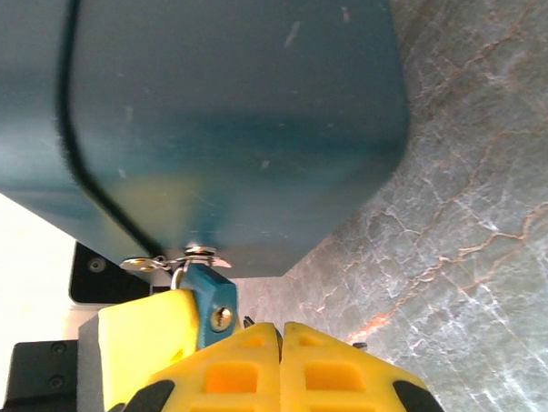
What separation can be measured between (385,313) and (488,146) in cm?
9.4

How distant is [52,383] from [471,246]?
176 millimetres

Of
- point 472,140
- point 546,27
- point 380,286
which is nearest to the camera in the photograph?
point 546,27

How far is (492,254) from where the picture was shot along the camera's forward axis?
0.121m

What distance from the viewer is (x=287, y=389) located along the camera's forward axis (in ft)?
0.202

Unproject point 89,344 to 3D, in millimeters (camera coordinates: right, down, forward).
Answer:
(-68, 51, 131)

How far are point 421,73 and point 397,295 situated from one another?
0.321 feet

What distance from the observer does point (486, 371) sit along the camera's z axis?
0.419 ft

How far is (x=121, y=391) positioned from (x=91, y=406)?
21mm

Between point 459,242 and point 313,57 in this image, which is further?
point 459,242

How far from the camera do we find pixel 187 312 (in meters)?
0.118

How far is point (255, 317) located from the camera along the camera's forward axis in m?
0.341

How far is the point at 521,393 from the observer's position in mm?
117

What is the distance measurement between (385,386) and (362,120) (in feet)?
0.154

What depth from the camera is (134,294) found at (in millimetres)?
197

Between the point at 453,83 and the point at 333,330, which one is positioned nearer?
the point at 453,83

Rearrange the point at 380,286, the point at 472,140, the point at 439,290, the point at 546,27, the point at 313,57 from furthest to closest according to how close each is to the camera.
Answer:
the point at 380,286 → the point at 439,290 → the point at 472,140 → the point at 546,27 → the point at 313,57

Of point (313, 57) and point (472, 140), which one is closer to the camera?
point (313, 57)

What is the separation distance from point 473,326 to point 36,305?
2.445ft

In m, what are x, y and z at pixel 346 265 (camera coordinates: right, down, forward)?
(0.041, 0.033, 0.198)

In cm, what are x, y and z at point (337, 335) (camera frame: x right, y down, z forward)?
(3.9, 7.9, 21.6)

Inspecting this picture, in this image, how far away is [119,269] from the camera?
0.647 feet

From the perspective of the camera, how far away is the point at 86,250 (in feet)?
0.636
